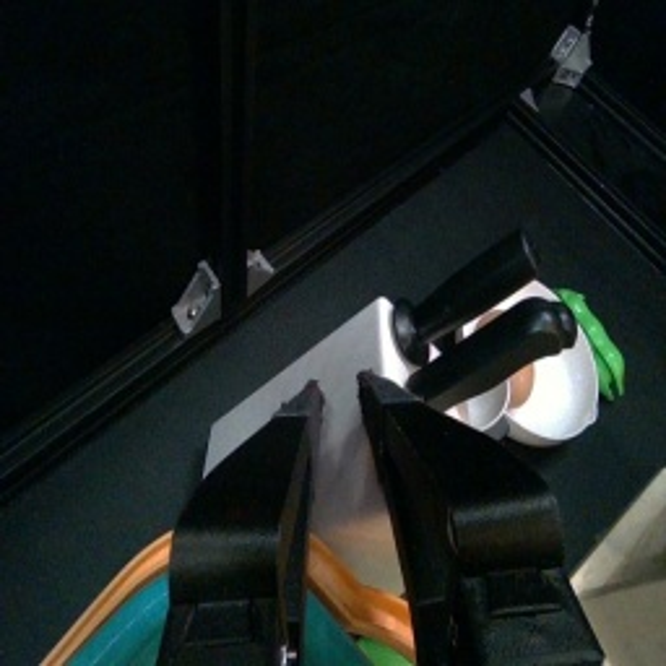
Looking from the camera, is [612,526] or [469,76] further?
[469,76]

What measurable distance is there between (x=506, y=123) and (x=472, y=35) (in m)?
0.15

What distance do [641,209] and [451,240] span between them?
9.28 inches

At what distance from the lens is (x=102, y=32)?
0.14 metres

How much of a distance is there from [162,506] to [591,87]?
2.005 feet

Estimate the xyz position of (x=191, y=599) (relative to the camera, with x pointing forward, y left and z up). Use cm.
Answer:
(7.0, 2.3, -3.4)

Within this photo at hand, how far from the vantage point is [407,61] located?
283 mm

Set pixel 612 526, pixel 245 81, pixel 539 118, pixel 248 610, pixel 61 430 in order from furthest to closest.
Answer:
pixel 539 118
pixel 612 526
pixel 61 430
pixel 245 81
pixel 248 610

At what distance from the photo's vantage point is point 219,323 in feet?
0.90

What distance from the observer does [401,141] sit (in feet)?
1.12

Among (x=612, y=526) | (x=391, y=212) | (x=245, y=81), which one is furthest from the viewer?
(x=391, y=212)

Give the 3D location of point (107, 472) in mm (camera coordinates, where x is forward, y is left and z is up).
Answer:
(232, 126, -59)

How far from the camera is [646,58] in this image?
0.50 metres

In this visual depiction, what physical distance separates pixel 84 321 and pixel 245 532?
182mm

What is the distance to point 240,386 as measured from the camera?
10.62 inches

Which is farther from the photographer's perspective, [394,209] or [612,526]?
[394,209]

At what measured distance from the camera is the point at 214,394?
0.26 m

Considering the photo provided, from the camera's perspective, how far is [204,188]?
217 mm

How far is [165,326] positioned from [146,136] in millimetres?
103

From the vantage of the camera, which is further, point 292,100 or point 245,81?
point 292,100

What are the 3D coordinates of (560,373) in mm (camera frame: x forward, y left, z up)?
(314, -183, -21)

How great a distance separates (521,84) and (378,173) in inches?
9.59

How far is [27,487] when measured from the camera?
22.0 centimetres
